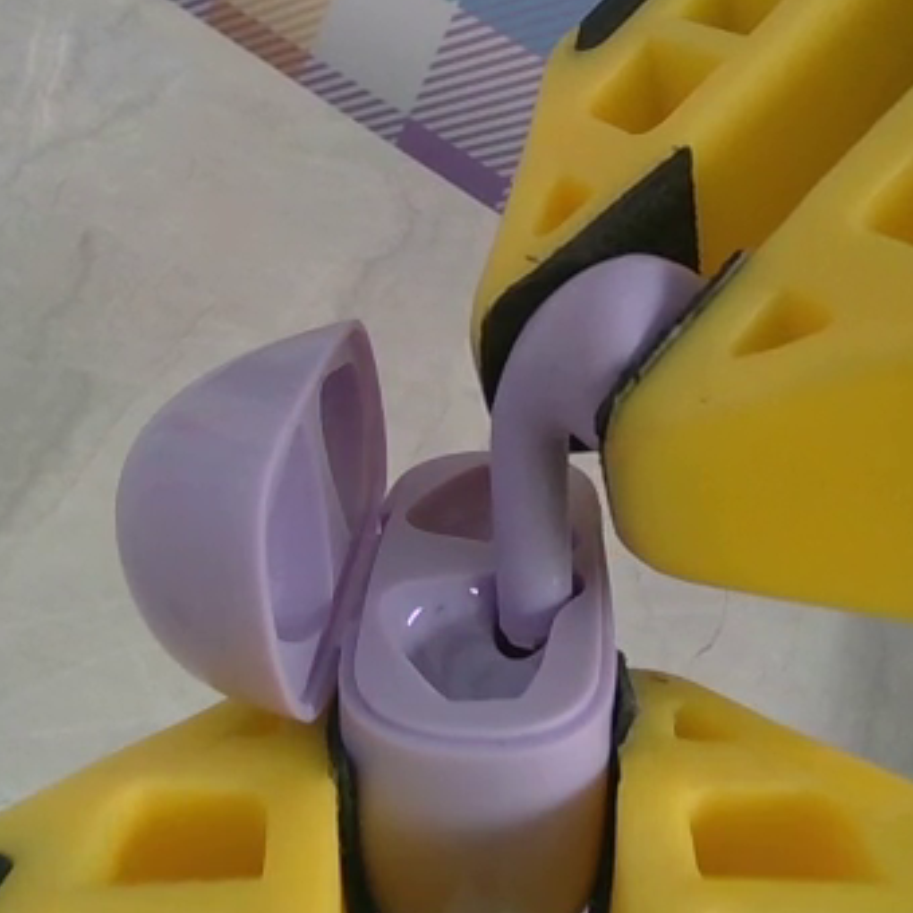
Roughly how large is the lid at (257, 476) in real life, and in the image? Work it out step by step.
True size ≈ 2.6 cm
Endpoints: (199, 675), (298, 337)
Size in the image = √((298 - 199)² + (675 - 337)²) = 352 px
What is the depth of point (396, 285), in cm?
57.1
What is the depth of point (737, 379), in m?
0.067
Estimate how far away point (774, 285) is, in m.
0.070
